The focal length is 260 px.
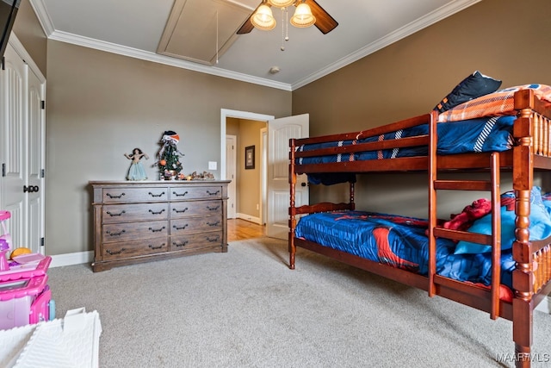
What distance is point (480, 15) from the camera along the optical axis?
2287 millimetres

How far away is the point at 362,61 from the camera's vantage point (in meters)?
3.33

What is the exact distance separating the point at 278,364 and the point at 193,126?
10.5ft

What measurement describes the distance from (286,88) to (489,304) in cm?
407

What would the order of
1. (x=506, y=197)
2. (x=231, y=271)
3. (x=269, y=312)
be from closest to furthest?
(x=506, y=197)
(x=269, y=312)
(x=231, y=271)

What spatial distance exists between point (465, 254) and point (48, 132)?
3.97m

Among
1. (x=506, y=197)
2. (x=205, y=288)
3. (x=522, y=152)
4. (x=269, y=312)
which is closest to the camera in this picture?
(x=522, y=152)

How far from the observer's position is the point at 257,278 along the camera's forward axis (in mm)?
2520

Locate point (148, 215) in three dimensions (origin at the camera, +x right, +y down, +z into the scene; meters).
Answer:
(-1.46, 0.37, 2.97)

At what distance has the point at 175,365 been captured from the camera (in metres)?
1.34

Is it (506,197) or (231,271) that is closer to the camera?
(506,197)

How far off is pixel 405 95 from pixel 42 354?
333cm

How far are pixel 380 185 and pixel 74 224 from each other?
3.65m

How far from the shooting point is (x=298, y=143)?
2.77 m

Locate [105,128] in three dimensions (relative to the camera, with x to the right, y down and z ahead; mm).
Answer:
(-2081, -674, 3162)

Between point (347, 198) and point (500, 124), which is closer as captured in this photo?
point (500, 124)

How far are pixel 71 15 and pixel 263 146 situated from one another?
351 centimetres

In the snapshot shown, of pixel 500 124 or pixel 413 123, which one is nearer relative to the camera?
pixel 500 124

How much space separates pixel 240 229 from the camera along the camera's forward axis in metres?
4.94

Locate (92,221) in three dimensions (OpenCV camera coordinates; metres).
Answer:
(-2.18, 0.45, 3.09)

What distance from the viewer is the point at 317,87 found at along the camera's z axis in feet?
13.4

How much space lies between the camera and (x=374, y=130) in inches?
77.5

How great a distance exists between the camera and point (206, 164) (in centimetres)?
382
